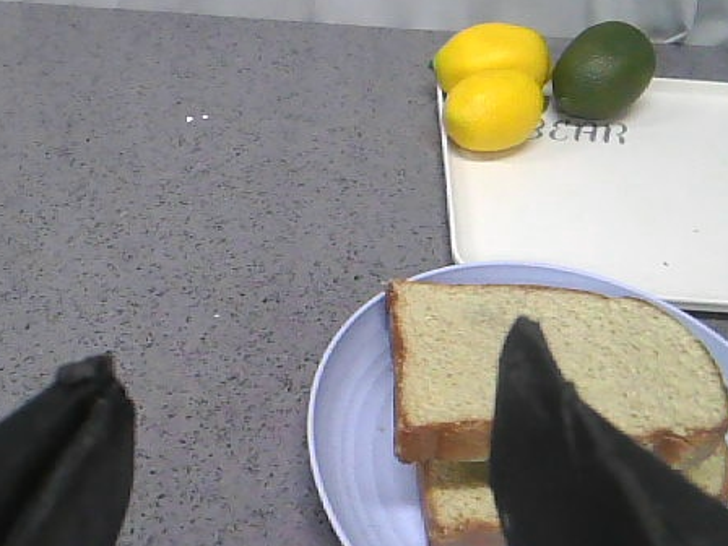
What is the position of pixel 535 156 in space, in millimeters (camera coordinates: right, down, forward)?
(123, -84, 575)

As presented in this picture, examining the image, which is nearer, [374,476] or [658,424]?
[658,424]

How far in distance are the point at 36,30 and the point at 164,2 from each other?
11.4 cm

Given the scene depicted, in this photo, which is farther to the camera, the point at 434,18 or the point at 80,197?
the point at 434,18

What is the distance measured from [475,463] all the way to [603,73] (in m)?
0.344

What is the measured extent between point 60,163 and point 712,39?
576 millimetres

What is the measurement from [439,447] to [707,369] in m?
0.131

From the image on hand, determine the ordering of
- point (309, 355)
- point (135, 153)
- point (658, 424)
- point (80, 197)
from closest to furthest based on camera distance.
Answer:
1. point (658, 424)
2. point (309, 355)
3. point (80, 197)
4. point (135, 153)

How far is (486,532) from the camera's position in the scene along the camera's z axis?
0.331 meters

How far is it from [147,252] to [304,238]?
0.315ft

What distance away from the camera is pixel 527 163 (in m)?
0.568

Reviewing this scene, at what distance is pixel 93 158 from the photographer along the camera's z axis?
21.30 inches

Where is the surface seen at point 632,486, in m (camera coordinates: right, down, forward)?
(0.027, 0.021, 0.083)

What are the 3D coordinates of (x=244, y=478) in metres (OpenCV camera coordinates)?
(-0.054, 0.093, 0.365)

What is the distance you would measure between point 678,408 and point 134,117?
42.4 cm

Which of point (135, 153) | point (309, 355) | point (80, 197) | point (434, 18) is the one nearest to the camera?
point (309, 355)

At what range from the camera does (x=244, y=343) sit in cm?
42.5

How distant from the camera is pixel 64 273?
17.86 inches

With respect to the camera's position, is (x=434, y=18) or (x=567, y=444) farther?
(x=434, y=18)

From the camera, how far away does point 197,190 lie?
0.522 metres

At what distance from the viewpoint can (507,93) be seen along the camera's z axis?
0.543 meters

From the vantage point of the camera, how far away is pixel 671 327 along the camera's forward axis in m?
0.383

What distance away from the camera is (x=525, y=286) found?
1.313 ft
